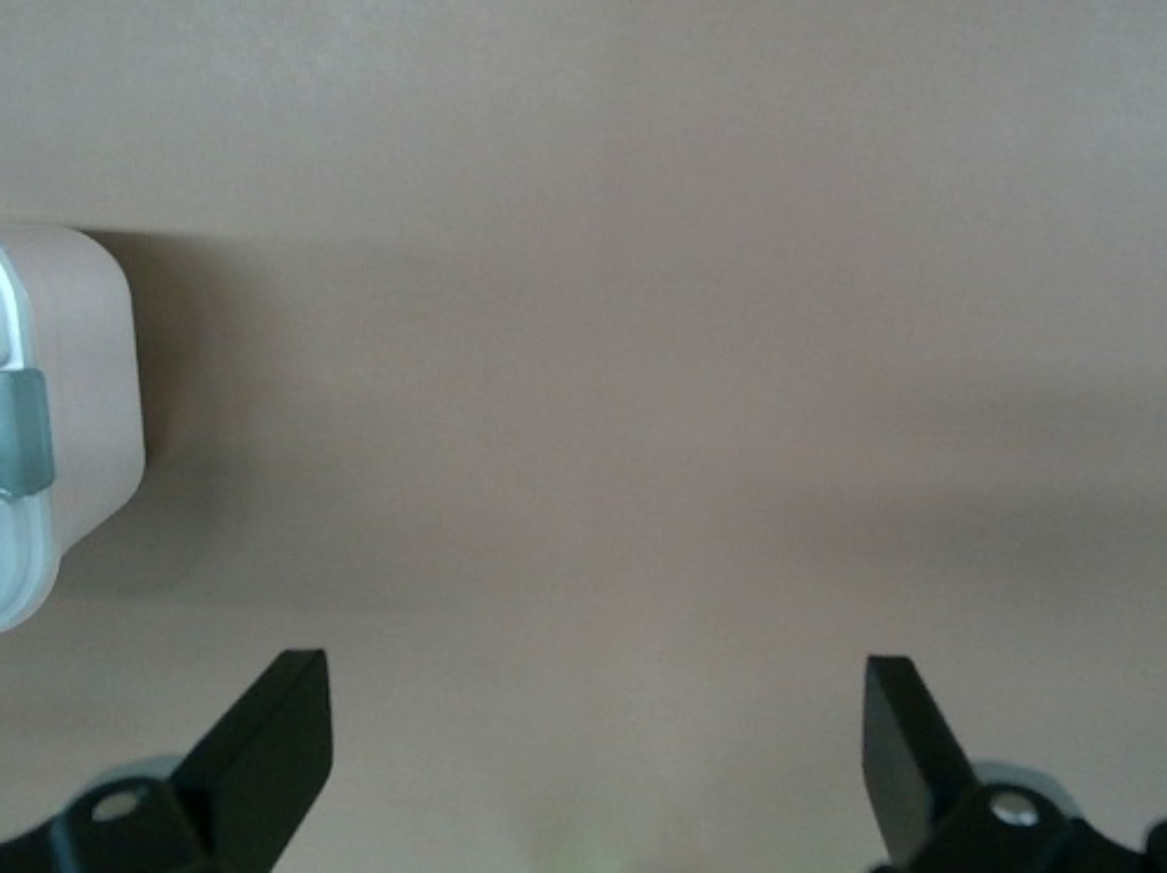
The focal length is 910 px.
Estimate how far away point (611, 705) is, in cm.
65.0
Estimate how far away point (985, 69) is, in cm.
55.7
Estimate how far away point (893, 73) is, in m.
0.559
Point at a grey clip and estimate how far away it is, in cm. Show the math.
Position in the image: (12, 432)
Opposite edges: (0, 369), (14, 499)
Span in pixels = √((14 - 0)² + (499 - 369)²) = 131 px
Real span ≈ 6.6 cm
Distance = focal length × real span / span in pixels = 910 × 6.6 / 131 = 45.8 cm
